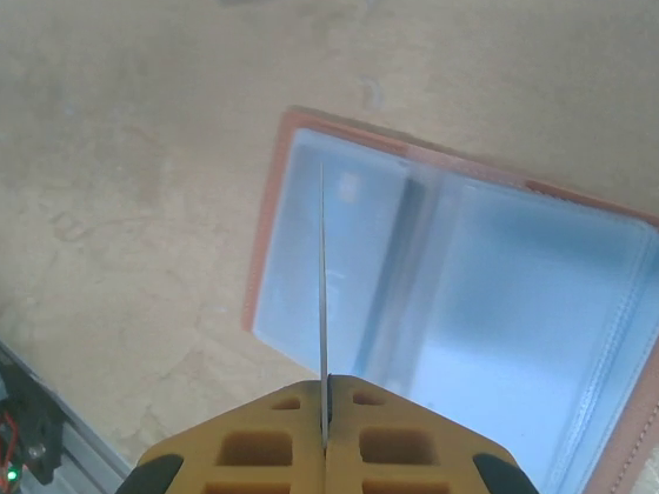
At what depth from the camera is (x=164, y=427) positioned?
281mm

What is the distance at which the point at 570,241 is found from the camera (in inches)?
5.34

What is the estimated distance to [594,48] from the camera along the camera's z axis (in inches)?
5.25

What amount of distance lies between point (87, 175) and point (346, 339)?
208 mm

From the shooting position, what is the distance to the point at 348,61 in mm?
178

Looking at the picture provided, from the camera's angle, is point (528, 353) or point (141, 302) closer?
point (528, 353)

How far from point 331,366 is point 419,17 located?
0.451ft

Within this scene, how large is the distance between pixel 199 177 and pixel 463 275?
0.468ft

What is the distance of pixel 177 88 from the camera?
9.20 inches

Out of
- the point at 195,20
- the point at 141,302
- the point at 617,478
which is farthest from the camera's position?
the point at 141,302

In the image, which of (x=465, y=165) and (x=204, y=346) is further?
(x=204, y=346)

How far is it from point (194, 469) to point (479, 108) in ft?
0.451

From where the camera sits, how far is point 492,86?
5.92 inches

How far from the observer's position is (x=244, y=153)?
21.4cm

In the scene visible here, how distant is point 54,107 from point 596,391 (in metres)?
0.336

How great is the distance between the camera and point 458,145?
159mm

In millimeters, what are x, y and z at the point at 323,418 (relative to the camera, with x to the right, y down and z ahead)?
(-1, 27, 73)

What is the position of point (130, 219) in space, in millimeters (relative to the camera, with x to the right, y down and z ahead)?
(-118, -16, 271)

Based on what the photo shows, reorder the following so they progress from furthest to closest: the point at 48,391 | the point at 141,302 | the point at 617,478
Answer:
the point at 48,391 > the point at 141,302 > the point at 617,478

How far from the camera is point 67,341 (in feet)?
1.098

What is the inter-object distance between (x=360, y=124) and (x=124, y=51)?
0.523ft

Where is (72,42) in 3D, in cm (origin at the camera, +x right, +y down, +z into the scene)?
(-16.0, -12.7, 28.0)

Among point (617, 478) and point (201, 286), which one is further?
point (201, 286)
